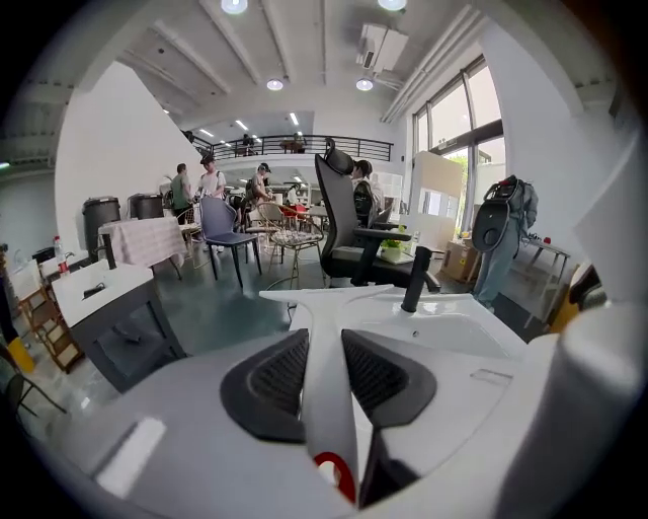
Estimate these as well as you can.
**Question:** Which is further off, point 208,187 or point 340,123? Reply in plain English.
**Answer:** Point 340,123 is further.

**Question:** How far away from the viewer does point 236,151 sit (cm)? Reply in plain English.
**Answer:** Roughly 519 cm from the viewpoint.

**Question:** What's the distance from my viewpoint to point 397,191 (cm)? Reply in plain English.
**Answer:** Roughly 411 cm.

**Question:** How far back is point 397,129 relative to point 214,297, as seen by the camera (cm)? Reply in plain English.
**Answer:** Roughly 336 cm.

